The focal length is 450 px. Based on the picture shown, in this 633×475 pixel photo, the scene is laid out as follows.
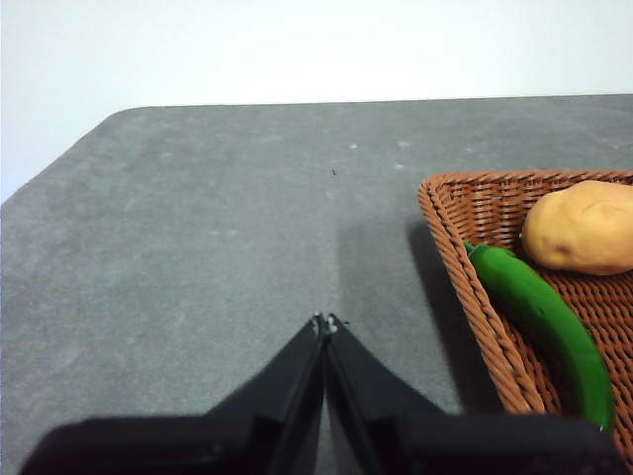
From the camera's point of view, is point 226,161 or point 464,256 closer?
point 464,256

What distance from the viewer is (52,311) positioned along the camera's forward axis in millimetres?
323

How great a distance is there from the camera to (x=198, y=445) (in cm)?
5.2

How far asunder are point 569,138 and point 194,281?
0.52 meters

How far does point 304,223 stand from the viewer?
42.4 centimetres

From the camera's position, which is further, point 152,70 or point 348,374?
point 152,70

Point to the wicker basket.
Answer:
(465,247)

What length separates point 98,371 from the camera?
0.905 feet

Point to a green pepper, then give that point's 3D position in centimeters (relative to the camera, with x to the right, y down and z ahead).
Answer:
[543,318], at (12.3, 4.5, 25.3)

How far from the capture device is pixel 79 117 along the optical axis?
0.75 meters

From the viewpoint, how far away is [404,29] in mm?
703

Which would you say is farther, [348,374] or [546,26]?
[546,26]

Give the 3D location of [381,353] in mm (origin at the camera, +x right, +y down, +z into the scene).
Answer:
(36, 73, 284)

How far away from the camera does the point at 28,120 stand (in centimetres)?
74.6

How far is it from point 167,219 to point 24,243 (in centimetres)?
12.2

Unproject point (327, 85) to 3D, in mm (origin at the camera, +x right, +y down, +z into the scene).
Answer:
(7, -253, 744)

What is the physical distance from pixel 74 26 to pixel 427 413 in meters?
0.80

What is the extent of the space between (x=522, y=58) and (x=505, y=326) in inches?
24.01

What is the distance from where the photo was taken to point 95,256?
38.0 cm
